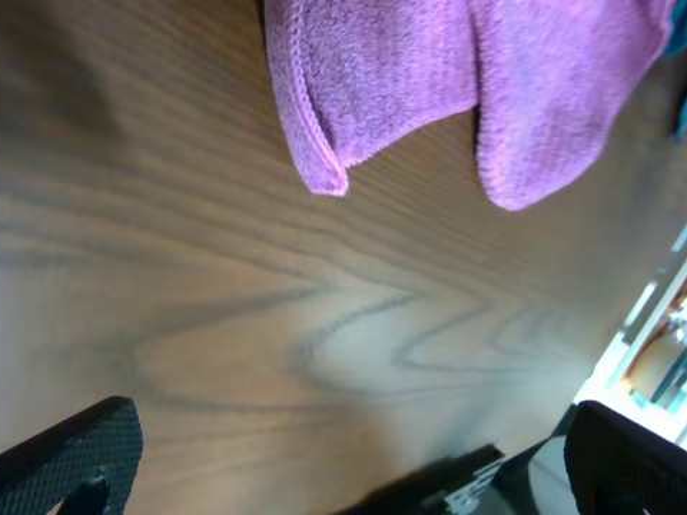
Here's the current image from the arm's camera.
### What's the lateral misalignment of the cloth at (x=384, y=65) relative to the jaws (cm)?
1.4 cm right

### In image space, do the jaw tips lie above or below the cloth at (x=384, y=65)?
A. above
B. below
B

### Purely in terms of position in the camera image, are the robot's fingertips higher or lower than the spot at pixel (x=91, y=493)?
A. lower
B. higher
B

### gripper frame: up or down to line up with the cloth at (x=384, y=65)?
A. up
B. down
A

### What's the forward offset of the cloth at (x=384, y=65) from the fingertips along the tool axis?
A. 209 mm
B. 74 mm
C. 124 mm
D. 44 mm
C

